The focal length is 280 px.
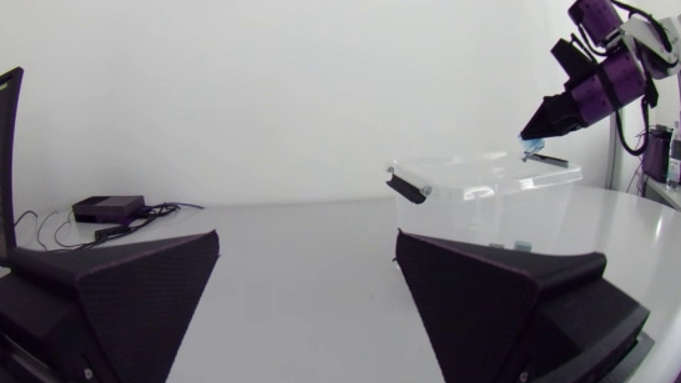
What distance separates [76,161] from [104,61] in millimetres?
376

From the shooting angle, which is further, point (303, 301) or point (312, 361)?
point (303, 301)

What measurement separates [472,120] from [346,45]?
45.1 centimetres

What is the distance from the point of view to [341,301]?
1.249ft

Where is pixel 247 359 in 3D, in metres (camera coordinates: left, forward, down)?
(0.097, 0.264, 0.192)

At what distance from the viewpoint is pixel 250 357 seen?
10.58 inches

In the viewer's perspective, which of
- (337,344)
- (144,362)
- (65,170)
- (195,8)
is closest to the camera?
(144,362)

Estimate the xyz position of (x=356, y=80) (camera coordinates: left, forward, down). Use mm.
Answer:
(-48, 734, -303)

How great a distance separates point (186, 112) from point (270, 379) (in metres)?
0.723

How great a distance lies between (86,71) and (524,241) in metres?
1.217

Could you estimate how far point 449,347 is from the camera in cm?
7.8

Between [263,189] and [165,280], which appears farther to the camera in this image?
[263,189]

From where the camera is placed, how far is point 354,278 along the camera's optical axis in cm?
43.5

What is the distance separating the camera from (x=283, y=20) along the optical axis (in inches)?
26.07

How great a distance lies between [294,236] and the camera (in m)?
0.598

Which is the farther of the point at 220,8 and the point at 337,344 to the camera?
the point at 220,8

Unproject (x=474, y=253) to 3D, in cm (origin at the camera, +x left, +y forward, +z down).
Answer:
(-3.8, 7.3, 1.8)

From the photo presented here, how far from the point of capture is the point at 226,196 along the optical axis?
0.780 meters

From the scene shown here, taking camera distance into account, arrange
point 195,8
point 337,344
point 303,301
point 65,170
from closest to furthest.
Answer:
point 337,344, point 303,301, point 195,8, point 65,170

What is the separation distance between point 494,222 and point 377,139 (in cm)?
53.3

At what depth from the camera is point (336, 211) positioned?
741mm

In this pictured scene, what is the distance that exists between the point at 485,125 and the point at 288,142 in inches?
24.66

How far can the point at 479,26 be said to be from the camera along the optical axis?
72.6 centimetres
